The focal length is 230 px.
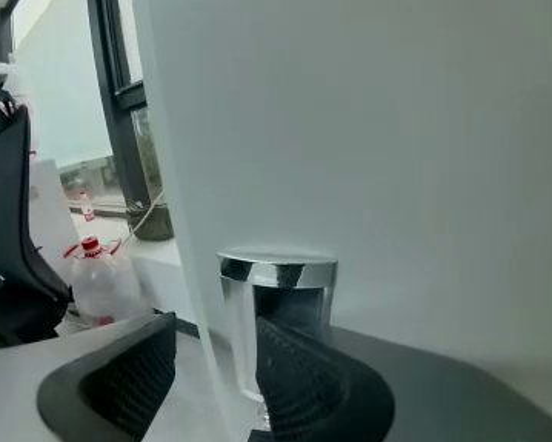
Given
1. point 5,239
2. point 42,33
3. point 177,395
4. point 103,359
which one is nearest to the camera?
point 103,359

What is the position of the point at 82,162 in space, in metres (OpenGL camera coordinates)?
(-1.293, 0.395, -1.191)

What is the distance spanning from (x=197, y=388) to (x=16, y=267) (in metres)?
0.74

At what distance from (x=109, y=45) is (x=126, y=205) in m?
0.87

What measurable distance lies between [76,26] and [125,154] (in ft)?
3.06

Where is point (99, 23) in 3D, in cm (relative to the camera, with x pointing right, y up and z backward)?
(-80.0, 97.5, -68.8)

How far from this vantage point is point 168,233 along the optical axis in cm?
96.1

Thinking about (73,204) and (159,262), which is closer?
(159,262)

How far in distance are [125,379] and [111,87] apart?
130.7cm

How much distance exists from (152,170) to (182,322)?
31.12 inches

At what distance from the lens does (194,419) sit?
0.62 meters

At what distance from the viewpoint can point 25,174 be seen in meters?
0.38

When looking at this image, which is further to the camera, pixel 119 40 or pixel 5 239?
pixel 119 40

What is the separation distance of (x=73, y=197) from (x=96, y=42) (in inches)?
44.33

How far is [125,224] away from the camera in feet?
3.62

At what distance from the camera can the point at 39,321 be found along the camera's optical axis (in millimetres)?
408

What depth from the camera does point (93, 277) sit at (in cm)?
67.2

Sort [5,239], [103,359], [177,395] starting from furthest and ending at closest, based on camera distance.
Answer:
[177,395] > [5,239] > [103,359]

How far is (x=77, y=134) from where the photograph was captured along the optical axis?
1091 mm

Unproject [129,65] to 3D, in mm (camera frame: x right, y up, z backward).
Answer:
(-688, 784, -857)

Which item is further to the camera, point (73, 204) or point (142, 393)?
point (73, 204)

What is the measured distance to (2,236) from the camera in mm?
400

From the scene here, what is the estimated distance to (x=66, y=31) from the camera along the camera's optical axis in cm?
80.2
